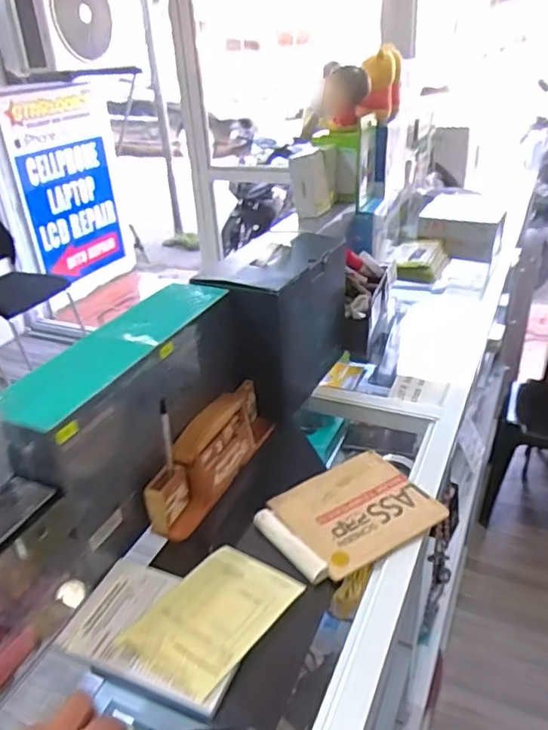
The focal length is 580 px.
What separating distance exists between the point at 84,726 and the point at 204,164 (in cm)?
226.2

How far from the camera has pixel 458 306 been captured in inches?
70.58

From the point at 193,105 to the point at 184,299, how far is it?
184.1 centimetres

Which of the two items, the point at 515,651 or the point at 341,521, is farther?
the point at 515,651

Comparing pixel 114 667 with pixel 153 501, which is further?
pixel 153 501

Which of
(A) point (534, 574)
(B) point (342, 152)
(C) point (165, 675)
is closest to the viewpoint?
(C) point (165, 675)

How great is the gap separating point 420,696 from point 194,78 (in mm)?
2169

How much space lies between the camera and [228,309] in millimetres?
732

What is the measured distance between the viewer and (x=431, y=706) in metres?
1.44

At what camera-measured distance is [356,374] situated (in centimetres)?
134.7

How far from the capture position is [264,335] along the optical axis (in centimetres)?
75.1

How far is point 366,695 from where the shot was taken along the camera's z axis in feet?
1.54

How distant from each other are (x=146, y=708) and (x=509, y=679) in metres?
1.30

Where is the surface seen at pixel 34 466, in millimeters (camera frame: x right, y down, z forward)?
(-214, 90, 514)

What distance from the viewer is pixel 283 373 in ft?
2.55

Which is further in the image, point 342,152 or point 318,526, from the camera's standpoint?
point 342,152

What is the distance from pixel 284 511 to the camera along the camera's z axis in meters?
0.65

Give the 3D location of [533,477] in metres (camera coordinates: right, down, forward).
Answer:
(0.955, 0.416, 2.126)

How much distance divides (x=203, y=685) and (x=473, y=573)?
1594 millimetres

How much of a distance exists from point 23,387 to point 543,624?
173.2 centimetres

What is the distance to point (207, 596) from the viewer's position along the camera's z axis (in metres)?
0.56

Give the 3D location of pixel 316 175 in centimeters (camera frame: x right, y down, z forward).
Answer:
(7.0, -31.2, 95.0)

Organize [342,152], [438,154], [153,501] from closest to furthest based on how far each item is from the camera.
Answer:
1. [153,501]
2. [342,152]
3. [438,154]
